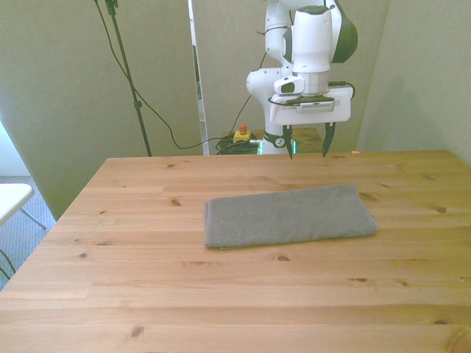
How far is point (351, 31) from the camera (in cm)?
68.1
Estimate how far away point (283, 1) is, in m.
0.81
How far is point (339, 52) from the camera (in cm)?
70.1
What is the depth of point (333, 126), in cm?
72.7
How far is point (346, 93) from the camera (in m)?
0.68
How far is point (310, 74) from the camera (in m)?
0.64
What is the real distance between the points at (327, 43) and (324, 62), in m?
0.04
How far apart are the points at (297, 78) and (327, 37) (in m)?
0.10
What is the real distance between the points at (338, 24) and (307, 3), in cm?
16.1
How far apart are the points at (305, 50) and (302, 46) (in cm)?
0.9
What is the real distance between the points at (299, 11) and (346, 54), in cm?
16.8
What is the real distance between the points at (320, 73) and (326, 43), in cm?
6.2
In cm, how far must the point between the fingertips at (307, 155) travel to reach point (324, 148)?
4.7
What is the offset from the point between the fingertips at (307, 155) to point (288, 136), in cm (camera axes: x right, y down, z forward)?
-5.6, -4.6, -3.6
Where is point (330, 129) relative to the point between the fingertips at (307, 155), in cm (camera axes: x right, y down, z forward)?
4.8, -6.2, -4.5
